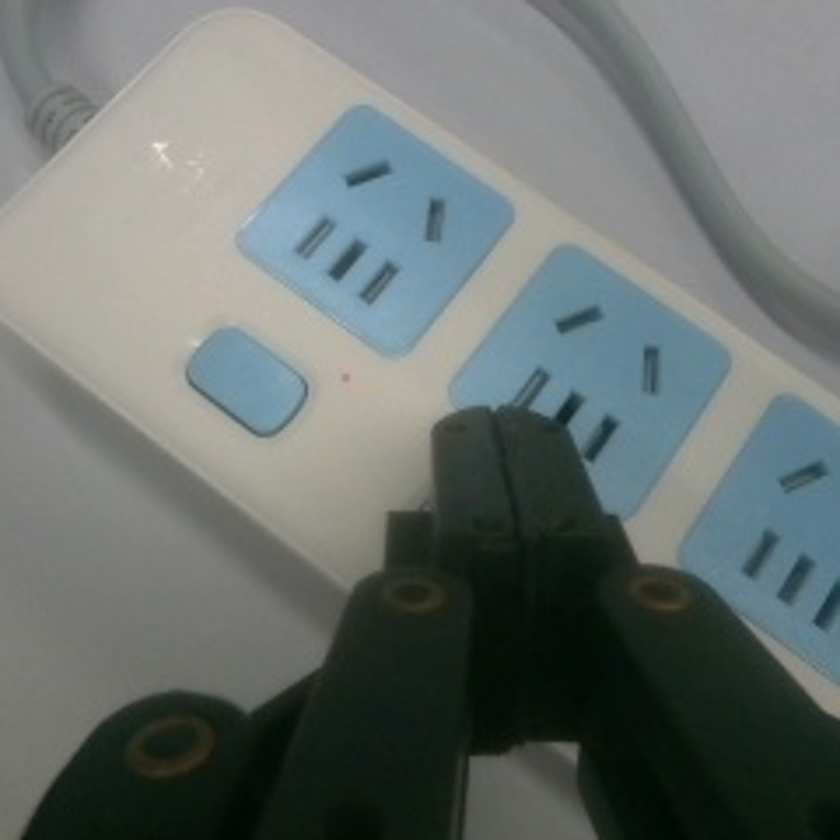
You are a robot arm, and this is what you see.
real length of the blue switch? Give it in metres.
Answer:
roughly 0.018 m
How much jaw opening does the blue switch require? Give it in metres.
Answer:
roughly 0.011 m
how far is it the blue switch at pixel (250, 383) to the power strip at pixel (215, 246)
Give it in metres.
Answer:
roughly 0.024 m
